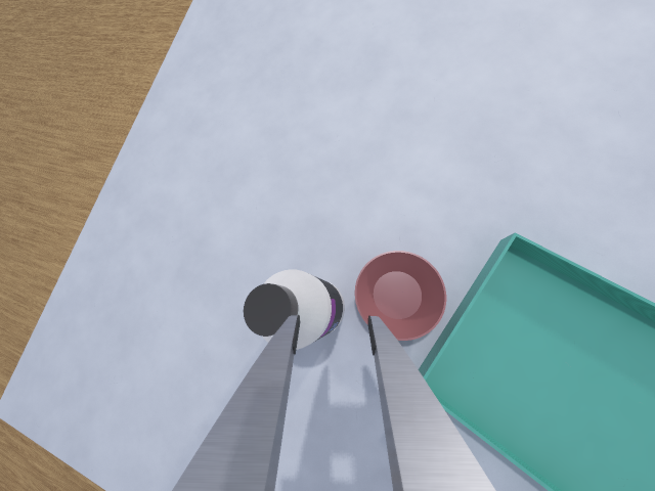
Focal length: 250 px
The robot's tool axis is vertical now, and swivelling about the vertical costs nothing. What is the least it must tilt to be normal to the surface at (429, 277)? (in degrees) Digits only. 58
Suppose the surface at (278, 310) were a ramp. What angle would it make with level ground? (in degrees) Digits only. 0
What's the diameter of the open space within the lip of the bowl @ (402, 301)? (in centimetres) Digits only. 7.8
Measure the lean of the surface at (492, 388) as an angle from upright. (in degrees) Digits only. 90
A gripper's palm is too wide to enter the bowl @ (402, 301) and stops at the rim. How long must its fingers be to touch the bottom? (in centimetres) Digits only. 2.4
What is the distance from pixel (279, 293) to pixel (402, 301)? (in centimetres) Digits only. 14.8
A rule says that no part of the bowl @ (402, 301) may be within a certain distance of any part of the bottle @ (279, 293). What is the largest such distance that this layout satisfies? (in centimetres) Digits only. 1.4
